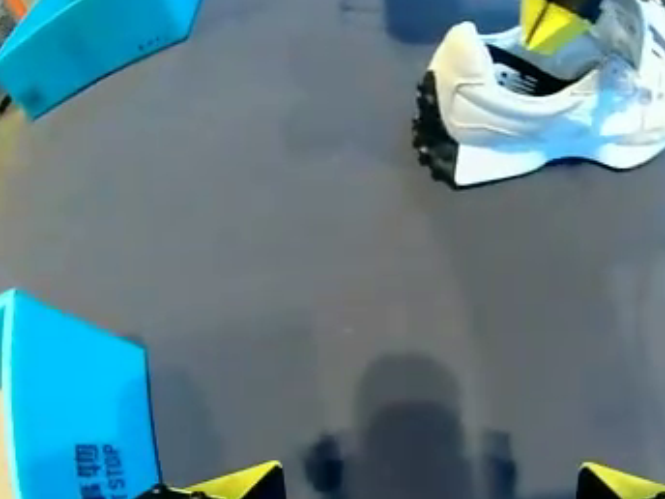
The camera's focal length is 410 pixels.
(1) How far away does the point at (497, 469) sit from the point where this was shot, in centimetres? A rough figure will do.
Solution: 22 centimetres
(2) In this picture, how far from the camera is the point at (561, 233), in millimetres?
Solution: 281 millimetres
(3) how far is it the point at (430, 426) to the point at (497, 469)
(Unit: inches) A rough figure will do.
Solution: 2 inches
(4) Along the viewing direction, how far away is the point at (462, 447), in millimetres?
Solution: 231 millimetres
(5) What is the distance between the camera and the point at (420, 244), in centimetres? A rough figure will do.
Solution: 30 centimetres
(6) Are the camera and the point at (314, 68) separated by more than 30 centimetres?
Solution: Yes
